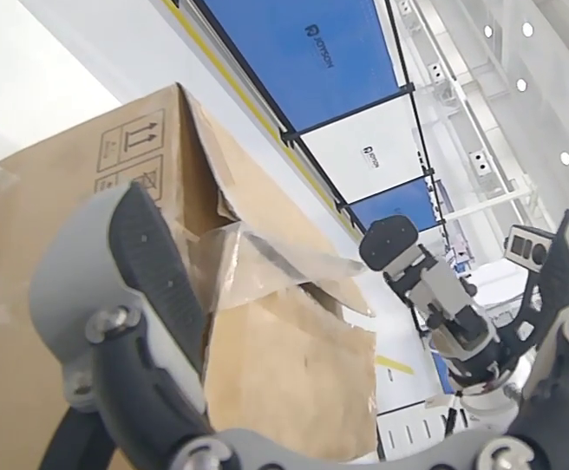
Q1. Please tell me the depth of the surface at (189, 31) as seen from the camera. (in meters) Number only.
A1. 2.32

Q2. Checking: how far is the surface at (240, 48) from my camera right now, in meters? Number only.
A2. 2.61

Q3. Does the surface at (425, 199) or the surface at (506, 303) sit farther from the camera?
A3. surface at (506, 303)

